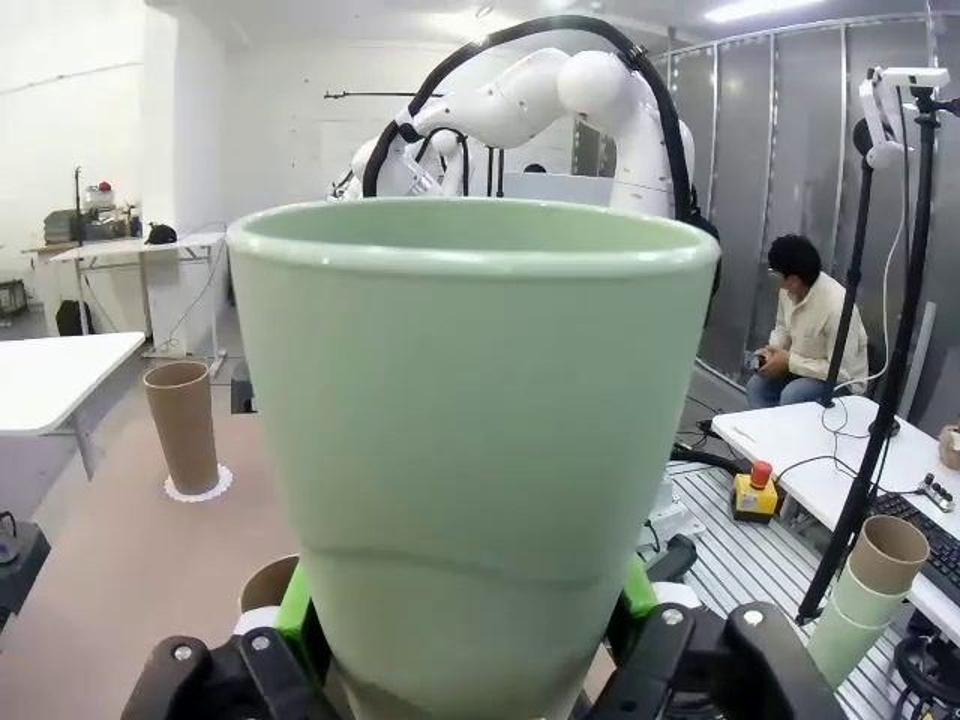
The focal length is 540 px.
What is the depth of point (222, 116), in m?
3.936
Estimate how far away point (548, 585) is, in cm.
7.6
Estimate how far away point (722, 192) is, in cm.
321.9
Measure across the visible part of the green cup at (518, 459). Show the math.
True span: about 5.7 cm
Edge pixels: (273, 459), (666, 459)
Apparent span = 666 - 273 = 393 px
